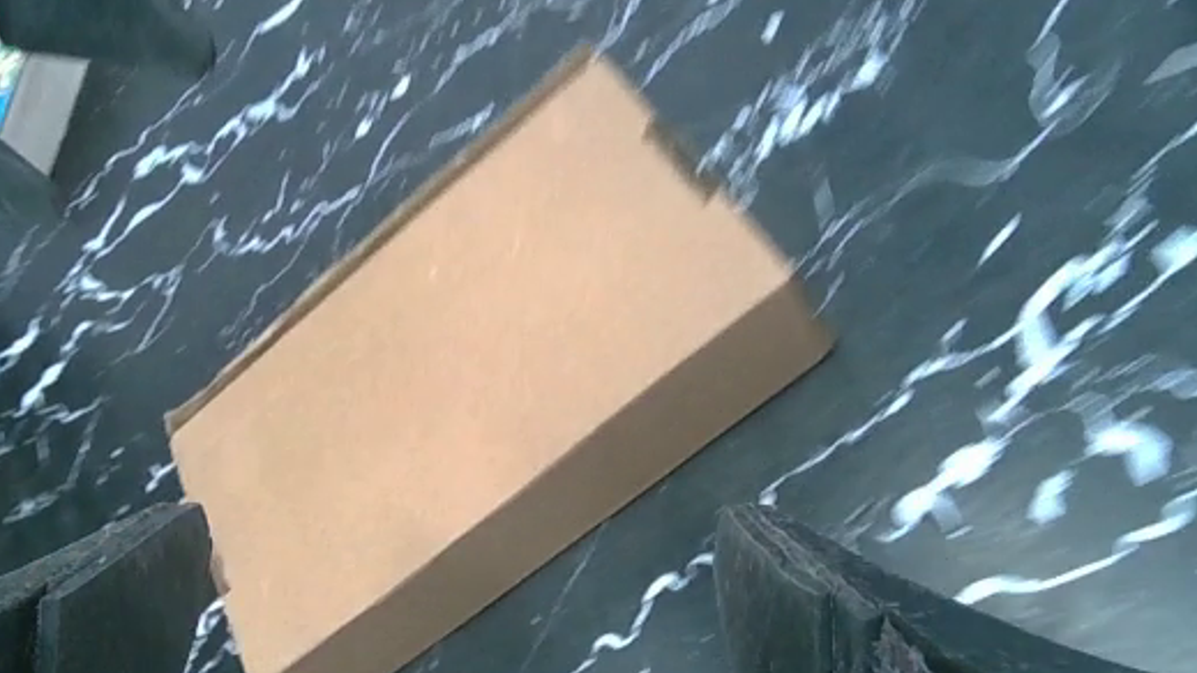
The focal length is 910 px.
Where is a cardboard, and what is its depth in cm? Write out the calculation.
Position in the image: (566, 314)
Edges: (227, 582), (715, 192)
Size in the image = √((715 - 227)² + (582 - 192)²) = 625 px
True size ≈ 17.4 cm
Distance = focal length · true size / size in the image = 910 · 17.4 / 625 = 25.3 cm
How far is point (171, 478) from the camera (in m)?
0.367
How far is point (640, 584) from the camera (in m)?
0.260
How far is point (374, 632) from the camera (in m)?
0.257
